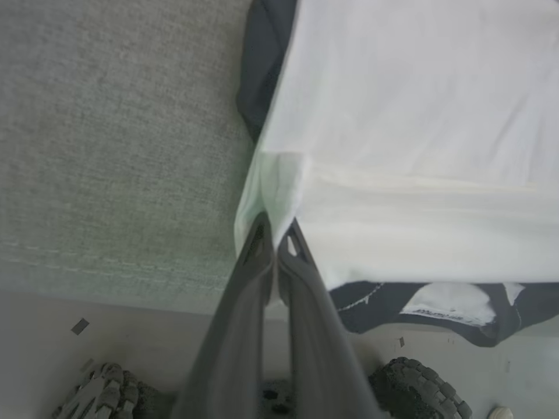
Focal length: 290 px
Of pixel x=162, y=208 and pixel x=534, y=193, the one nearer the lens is pixel x=162, y=208.
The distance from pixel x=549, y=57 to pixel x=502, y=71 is 4.7 cm.
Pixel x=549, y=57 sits 18.3 cm from the camera.
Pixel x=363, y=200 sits 15.3 cm from the camera.
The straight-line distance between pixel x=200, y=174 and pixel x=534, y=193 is 21.9 cm.
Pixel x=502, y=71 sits 17.1 cm from the camera.
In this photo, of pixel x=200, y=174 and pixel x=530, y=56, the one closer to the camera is pixel x=200, y=174.
